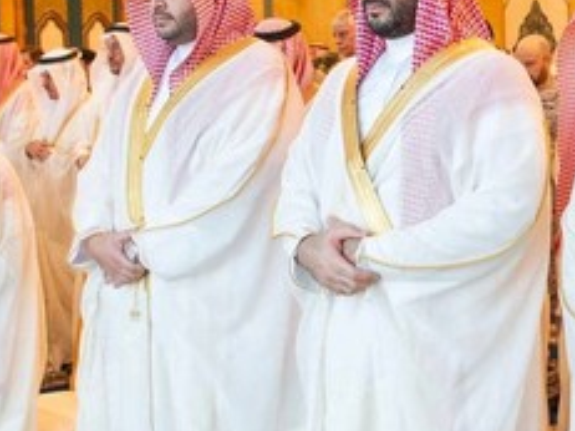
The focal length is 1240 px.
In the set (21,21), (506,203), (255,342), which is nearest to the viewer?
(506,203)

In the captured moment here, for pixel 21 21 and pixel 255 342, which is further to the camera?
pixel 21 21

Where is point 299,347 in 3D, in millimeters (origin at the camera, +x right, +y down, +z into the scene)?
(31, 311, 2949)

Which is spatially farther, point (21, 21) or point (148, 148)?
point (21, 21)

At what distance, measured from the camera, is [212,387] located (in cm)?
309

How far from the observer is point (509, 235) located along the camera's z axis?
259cm

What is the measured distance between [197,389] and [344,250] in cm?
64

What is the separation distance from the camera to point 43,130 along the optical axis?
7.70 meters

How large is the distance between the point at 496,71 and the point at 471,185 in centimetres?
27

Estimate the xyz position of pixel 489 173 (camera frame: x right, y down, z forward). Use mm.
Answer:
(427, -90, 2616)

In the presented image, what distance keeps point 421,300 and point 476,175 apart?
0.96 ft

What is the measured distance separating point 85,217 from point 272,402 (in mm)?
720

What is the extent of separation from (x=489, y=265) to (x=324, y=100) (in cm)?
59

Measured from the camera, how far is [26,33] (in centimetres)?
1238

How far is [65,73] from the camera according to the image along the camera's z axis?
797cm

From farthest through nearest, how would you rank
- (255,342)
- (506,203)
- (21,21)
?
(21,21) > (255,342) > (506,203)

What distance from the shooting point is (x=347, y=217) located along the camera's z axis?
9.09 feet

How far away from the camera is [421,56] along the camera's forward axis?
9.07ft

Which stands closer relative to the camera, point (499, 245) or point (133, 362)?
point (499, 245)

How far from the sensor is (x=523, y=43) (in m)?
8.22

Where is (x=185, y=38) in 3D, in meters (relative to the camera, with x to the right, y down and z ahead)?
(-0.25, -0.45, 3.25)

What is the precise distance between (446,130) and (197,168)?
76 centimetres

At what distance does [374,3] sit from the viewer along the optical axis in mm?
2808
